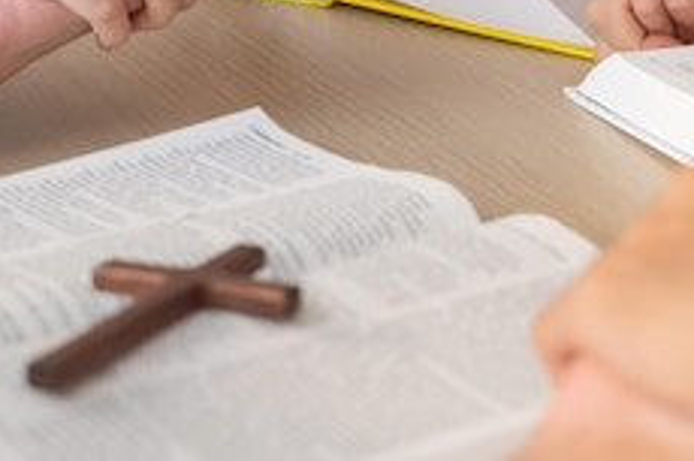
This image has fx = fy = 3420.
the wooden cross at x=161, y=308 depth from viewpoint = 1160mm
